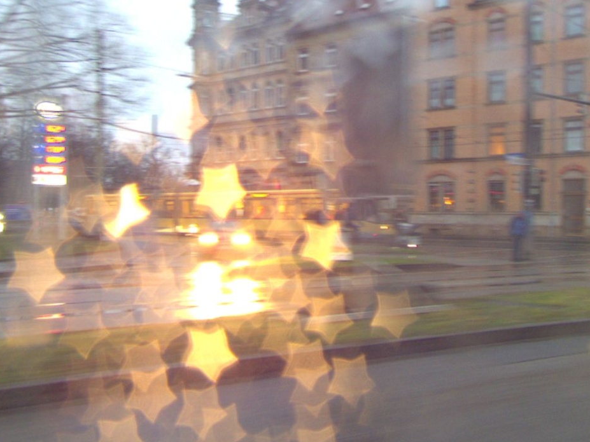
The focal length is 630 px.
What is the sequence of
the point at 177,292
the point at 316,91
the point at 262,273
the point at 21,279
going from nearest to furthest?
1. the point at 21,279
2. the point at 177,292
3. the point at 262,273
4. the point at 316,91

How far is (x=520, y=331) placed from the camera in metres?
7.52

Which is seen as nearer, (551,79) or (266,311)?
(266,311)

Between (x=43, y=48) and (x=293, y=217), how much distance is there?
32.5 meters

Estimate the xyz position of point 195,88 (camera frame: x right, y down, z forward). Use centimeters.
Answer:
(-923, -1175, 5711)

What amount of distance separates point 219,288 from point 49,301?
746 inches

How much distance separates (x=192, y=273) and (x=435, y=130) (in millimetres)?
25315

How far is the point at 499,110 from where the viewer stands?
4161 cm

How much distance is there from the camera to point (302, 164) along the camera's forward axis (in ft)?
168

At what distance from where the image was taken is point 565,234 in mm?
37908

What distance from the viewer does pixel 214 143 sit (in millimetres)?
57401

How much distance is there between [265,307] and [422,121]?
39106 millimetres

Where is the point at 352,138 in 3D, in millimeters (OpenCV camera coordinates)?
(738, -1040, 8234)

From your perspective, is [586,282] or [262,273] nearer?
[586,282]

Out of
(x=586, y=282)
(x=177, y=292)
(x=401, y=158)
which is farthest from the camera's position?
(x=177, y=292)

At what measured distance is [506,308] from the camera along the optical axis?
8.00m

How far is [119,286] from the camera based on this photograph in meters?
12.4

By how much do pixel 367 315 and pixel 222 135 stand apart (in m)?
50.7

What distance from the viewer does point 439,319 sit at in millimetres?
7147

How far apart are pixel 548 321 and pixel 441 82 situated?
38429 millimetres

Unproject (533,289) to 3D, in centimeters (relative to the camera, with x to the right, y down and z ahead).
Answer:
(370, 101, 999)

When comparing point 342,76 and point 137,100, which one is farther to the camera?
point 137,100

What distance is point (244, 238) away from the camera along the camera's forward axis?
974 inches
